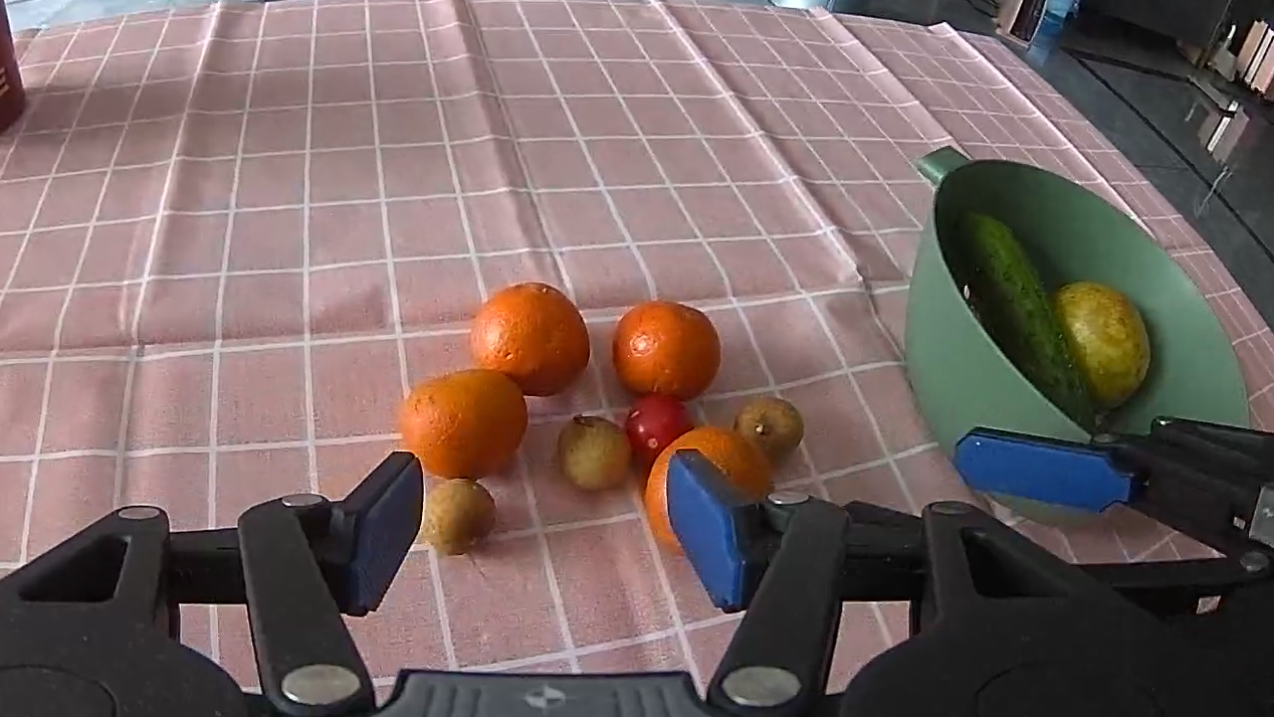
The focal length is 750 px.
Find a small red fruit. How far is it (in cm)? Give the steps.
Position in the image: (658, 419)
Edge pixels: (630, 446), (677, 399)
Size in the image = sqrt((677 - 630)**2 + (446 - 399)**2) = 66 px
Physical size ~ 2.5 cm
Depth = focal length * physical size / size in the image = 750 * 2.5 / 66 = 28.4 cm
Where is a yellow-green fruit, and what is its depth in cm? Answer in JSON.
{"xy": [1100, 344], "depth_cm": 29.3}
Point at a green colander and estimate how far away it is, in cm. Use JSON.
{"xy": [942, 322], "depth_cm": 26.7}
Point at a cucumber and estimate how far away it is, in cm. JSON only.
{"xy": [1018, 297], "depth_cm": 30.5}
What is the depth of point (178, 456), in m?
0.257
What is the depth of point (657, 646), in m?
0.232
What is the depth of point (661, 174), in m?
0.418
